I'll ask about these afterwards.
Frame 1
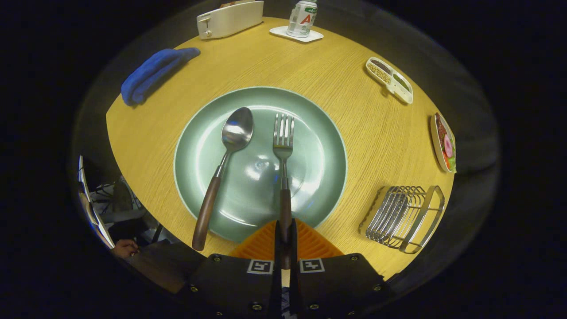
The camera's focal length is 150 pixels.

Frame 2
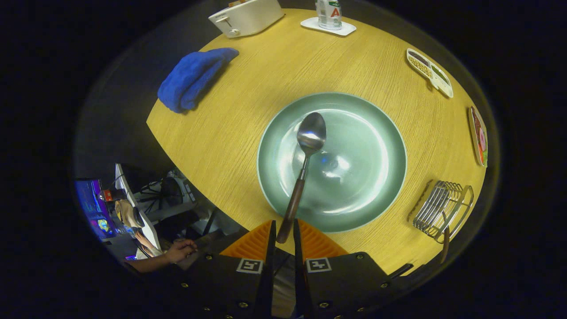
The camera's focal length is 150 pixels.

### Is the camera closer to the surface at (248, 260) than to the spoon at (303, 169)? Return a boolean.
true

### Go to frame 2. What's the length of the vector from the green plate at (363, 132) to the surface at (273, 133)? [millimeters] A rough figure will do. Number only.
127

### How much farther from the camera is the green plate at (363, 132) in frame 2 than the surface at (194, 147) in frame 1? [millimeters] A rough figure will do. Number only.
27

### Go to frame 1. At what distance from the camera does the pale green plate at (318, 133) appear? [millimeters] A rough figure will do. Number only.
179

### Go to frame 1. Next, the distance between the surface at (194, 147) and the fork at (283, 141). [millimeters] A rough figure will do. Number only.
114

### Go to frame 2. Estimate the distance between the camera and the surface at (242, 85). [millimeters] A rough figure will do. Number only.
224

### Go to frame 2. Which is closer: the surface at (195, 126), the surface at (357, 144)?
surface at (357, 144)

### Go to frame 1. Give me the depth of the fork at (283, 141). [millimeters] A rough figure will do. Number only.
174

